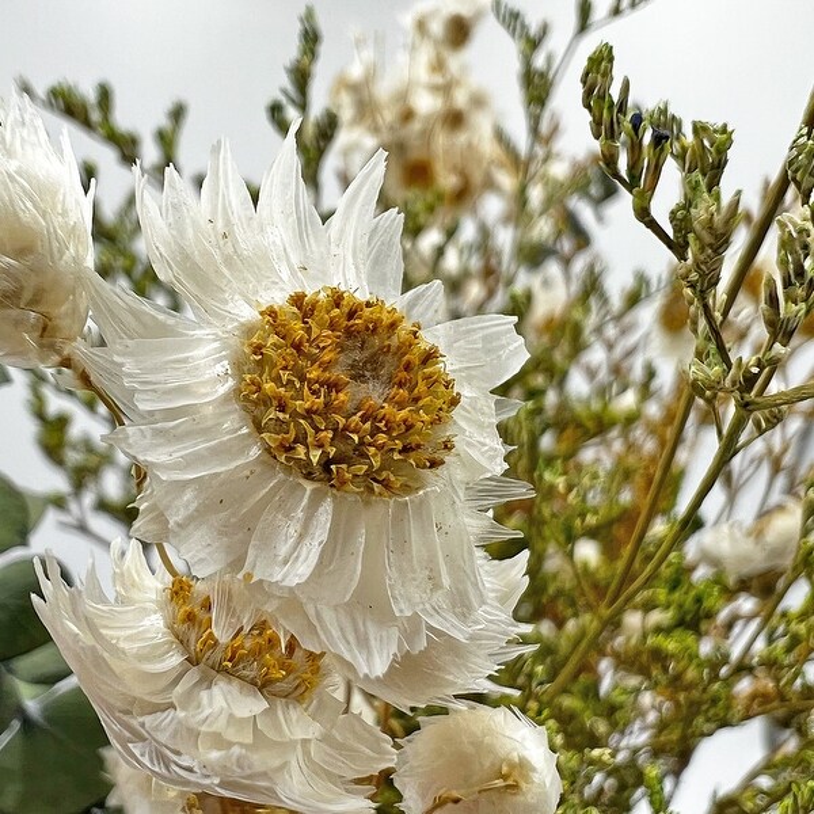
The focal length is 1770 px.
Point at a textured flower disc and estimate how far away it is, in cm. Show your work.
Pixel: (347, 392)
Edge pixels: (261, 324), (440, 466)
Size in the image = sqrt((440 - 261)**2 + (466 - 324)**2) = 228 px
Real size ~ 1.1 cm
Depth = focal length * real size / size in the image = 1770 * 1.1 / 228 = 8.5 cm
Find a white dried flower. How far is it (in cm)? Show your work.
Pixel: (311, 407)
Edge pixels: (172, 171), (453, 635)
Size in the image = sqrt((453 - 172)**2 + (635 - 171)**2) = 542 px
Real size ~ 2.6 cm
Depth = focal length * real size / size in the image = 1770 * 2.6 / 542 = 8.5 cm
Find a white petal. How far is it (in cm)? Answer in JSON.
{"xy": [293, 221], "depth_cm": 9.1}
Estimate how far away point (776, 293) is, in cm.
8.6
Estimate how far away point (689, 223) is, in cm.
8.5
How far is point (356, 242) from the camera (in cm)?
9.3
